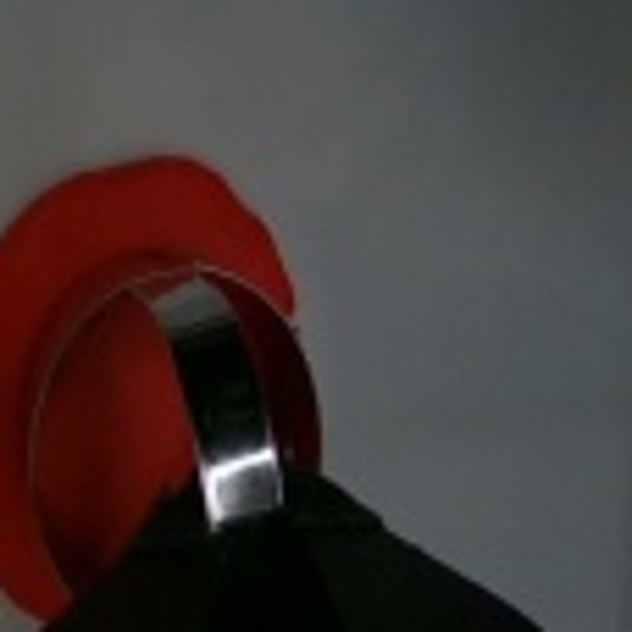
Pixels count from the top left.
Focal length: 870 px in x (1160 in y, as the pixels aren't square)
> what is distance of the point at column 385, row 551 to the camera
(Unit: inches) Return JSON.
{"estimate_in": 4.2}
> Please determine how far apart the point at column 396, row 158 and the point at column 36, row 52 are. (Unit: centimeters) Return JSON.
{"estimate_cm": 9.6}
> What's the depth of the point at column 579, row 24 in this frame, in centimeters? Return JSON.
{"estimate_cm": 25.9}
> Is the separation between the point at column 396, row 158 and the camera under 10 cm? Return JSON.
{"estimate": false}
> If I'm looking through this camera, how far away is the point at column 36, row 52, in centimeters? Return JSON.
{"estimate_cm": 20.0}
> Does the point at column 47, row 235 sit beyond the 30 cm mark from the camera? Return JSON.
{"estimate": false}
